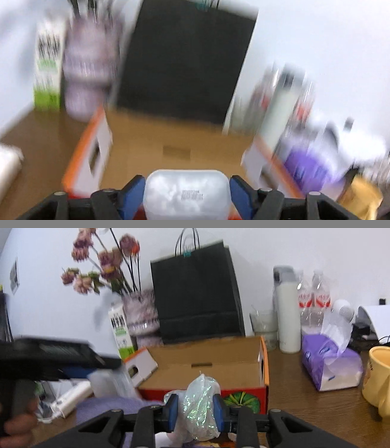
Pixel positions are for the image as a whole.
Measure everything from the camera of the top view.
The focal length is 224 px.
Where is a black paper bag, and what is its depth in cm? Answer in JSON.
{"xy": [190, 60], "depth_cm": 46.2}
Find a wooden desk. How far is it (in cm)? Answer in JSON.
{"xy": [38, 140], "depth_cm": 36.8}
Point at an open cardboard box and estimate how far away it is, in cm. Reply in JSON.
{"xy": [178, 146], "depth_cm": 46.8}
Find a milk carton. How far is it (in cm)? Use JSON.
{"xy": [48, 68], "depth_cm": 43.9}
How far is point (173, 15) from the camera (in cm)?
41.9
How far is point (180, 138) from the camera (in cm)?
46.2
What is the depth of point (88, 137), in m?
0.328
